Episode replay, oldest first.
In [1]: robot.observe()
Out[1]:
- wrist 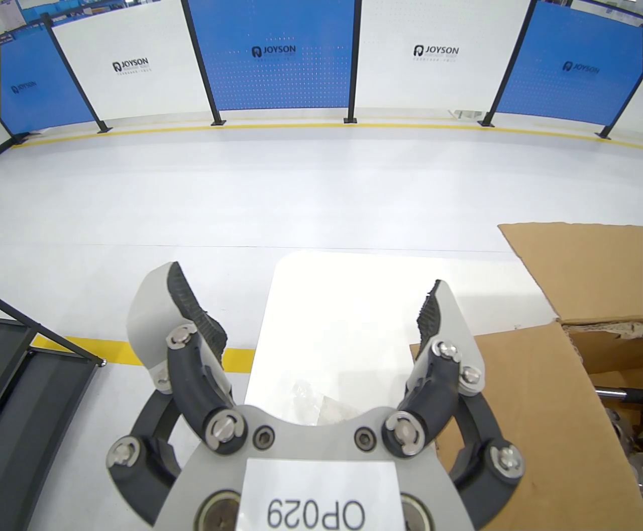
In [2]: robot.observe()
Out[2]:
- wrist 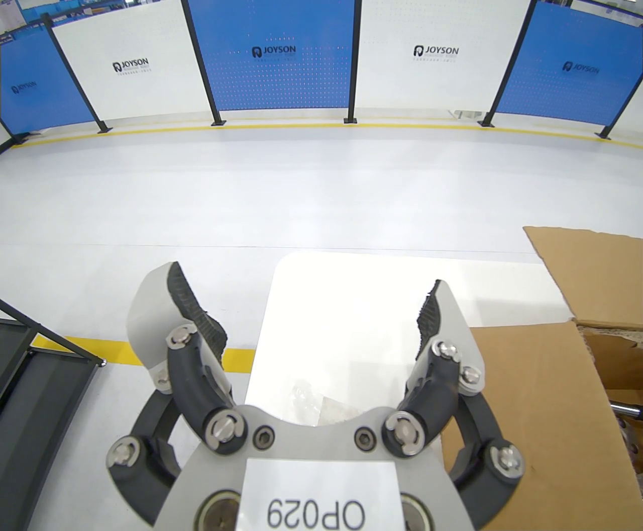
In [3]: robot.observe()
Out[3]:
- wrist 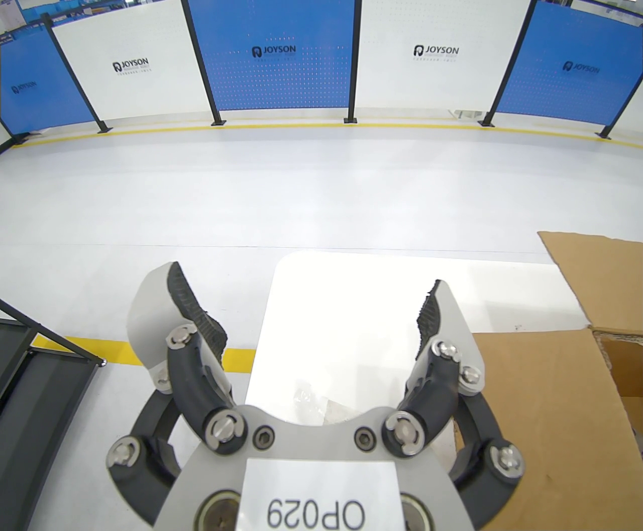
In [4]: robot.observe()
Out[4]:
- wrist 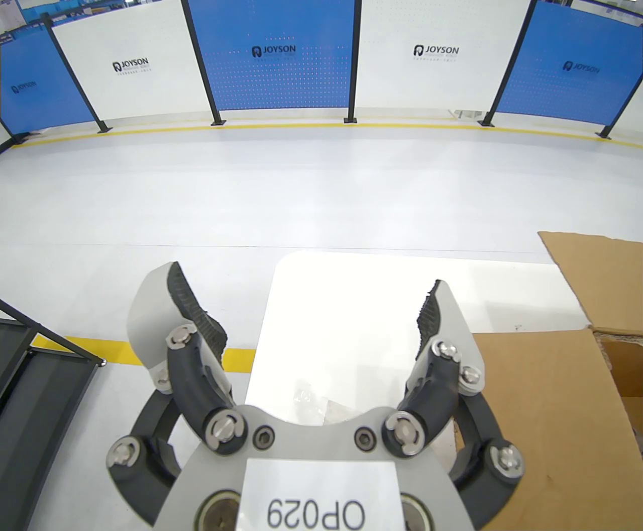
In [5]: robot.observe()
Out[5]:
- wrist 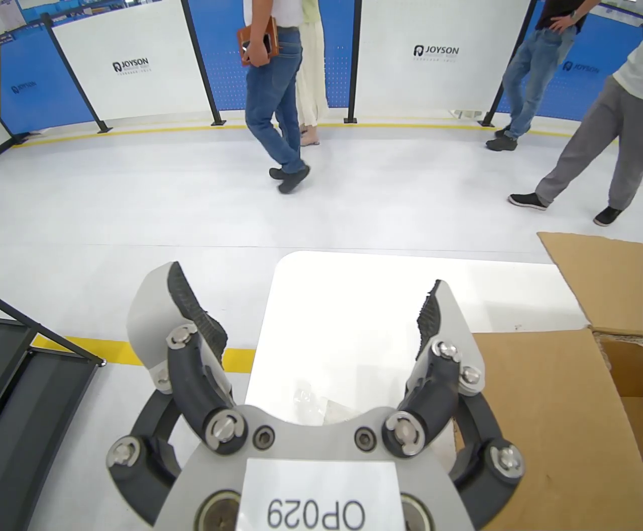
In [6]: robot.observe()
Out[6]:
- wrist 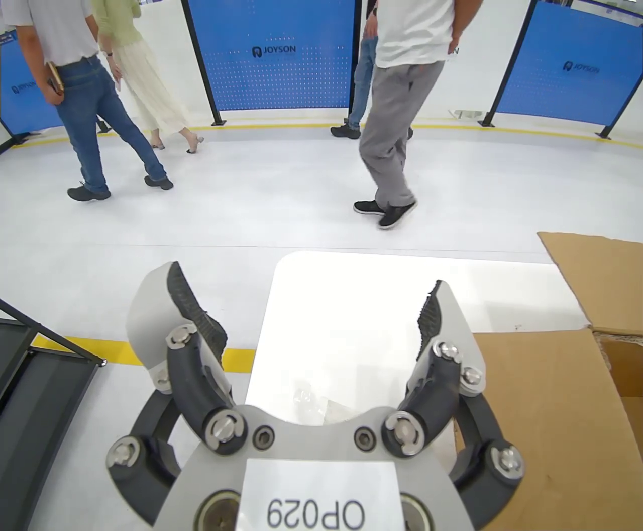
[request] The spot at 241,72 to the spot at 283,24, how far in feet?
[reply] 1.8 ft.
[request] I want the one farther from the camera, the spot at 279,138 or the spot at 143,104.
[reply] The spot at 279,138.
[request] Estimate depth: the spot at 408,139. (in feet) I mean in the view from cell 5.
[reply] 7.4 ft.
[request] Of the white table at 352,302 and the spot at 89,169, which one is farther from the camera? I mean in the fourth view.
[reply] The spot at 89,169.
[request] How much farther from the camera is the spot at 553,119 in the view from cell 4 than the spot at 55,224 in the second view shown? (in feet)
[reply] 2.5 ft.
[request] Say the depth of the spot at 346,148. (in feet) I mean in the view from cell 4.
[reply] 7.0 ft.
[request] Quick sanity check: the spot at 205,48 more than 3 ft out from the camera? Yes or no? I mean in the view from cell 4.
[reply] Yes.
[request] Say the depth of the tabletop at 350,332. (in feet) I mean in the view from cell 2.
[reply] 1.2 ft.
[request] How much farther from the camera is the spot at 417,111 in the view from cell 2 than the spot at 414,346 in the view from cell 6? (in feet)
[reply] 6.8 ft.
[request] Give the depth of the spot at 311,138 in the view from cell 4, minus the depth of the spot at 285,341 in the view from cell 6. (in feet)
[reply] 6.2 ft.
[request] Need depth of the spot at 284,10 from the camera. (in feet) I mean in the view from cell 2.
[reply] 6.1 ft.
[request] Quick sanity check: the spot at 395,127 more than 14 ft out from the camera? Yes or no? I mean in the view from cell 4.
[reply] No.
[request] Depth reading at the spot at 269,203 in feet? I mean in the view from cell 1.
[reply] 5.4 ft.
